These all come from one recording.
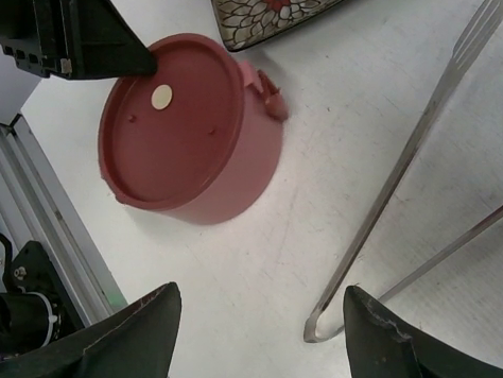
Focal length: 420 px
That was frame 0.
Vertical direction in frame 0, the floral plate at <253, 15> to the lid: down.
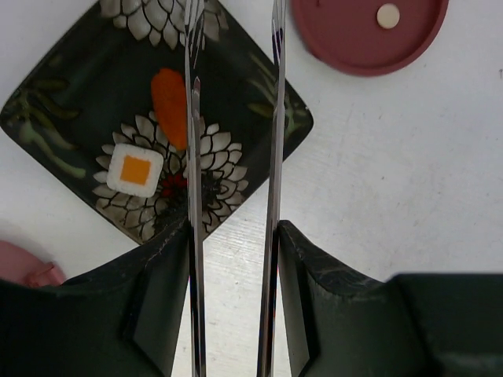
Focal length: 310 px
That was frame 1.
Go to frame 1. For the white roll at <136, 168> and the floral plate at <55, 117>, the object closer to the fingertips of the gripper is the white roll.
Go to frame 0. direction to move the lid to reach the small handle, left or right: right
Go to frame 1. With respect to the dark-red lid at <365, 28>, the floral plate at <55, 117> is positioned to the left in the frame.
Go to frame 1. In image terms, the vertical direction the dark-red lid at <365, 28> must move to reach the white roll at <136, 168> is down.
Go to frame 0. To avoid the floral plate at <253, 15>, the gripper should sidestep right.
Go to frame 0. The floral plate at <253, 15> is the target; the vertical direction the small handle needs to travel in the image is up.
